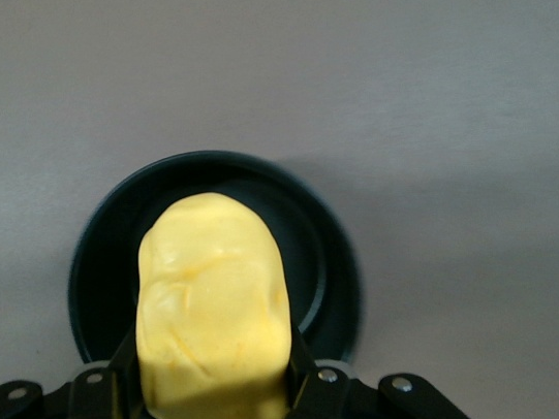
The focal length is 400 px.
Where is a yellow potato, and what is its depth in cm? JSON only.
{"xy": [213, 314], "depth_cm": 11.6}
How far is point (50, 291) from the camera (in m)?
0.325
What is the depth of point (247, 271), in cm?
12.0
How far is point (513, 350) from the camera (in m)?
0.297
